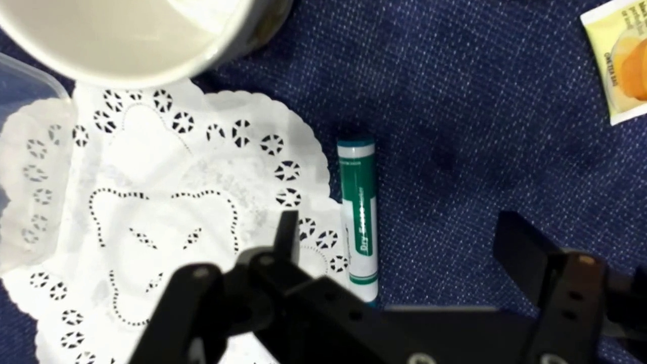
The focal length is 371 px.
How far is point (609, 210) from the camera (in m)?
0.20
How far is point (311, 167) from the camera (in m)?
0.21
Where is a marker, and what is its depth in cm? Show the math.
Pixel: (359, 211)
Endpoints: (343, 221), (376, 220)
Size in pixels = √((376 − 343)² + (221 − 220)²) = 33 px
Real size ≈ 1.8 cm
Depth = focal length × real size / size in pixels = 371 × 1.8 / 33 = 20.2 cm
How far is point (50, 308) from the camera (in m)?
0.26
